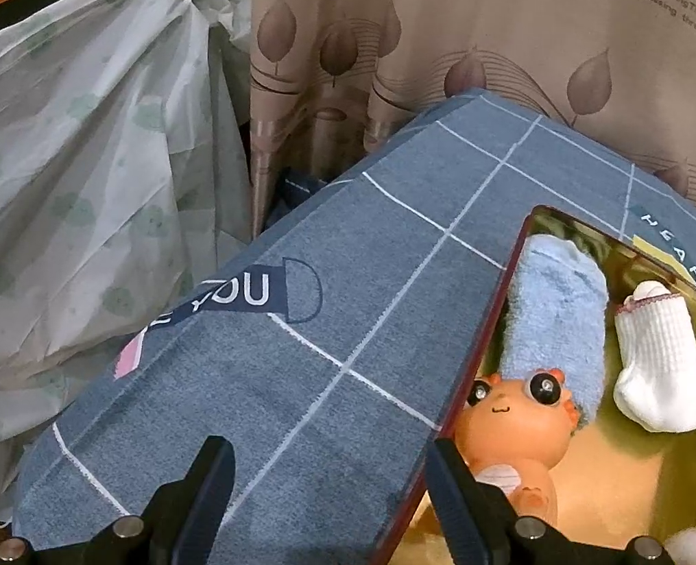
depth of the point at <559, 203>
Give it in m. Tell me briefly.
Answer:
Looks like 0.327 m.
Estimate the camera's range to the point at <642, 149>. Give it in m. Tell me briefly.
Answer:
0.388 m, roughly.
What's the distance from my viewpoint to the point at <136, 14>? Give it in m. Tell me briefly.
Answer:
Roughly 0.427 m from the viewpoint.
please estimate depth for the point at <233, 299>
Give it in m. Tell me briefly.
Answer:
Estimated at 0.219 m.
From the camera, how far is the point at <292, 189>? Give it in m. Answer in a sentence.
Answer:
The depth is 0.675 m.
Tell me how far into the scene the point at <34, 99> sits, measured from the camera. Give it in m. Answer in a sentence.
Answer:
That's 0.373 m.
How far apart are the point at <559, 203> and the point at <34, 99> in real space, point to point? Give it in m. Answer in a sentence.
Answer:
I get 0.582 m.
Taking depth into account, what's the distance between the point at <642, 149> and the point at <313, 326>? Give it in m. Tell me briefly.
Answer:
0.439 m or so.
